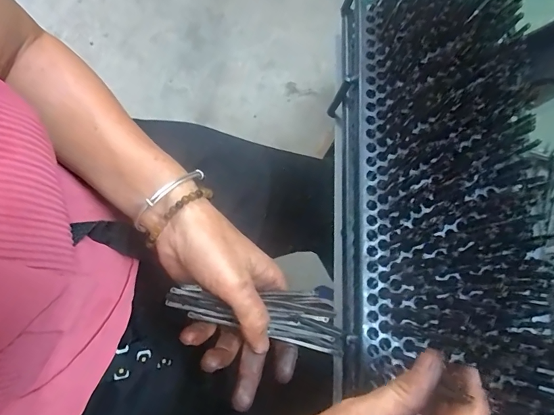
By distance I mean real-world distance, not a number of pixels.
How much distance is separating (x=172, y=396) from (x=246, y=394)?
14.3cm

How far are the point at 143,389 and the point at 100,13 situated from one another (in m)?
1.162

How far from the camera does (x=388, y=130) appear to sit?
31.1cm

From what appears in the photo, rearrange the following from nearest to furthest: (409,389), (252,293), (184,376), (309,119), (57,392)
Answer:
(409,389) → (252,293) → (57,392) → (184,376) → (309,119)

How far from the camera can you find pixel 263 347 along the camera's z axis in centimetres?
25.9

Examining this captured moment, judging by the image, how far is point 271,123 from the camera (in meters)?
1.080

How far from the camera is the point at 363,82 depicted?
0.319m

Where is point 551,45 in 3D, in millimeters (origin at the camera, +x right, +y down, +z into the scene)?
(306, -182, 451)

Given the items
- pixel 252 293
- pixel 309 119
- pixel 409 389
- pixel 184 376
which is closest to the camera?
pixel 409 389

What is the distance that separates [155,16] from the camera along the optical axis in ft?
3.720

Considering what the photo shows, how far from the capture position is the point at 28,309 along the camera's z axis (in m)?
0.202

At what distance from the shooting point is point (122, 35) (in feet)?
3.606

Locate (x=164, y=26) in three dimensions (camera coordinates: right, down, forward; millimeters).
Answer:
(-343, -551, 1122)

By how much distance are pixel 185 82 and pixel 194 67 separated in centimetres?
5.2

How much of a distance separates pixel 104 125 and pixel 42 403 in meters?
0.222

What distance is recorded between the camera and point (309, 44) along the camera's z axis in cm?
110.8

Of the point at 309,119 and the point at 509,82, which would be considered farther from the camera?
the point at 309,119

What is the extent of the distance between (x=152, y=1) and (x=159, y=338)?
1.143m

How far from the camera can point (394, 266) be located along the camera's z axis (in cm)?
28.7

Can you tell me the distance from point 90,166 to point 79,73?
0.080 metres

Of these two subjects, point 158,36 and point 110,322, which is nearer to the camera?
point 110,322

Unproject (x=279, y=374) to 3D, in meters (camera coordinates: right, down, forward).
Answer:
(0.001, 0.119, 0.270)

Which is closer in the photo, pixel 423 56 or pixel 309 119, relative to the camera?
pixel 423 56
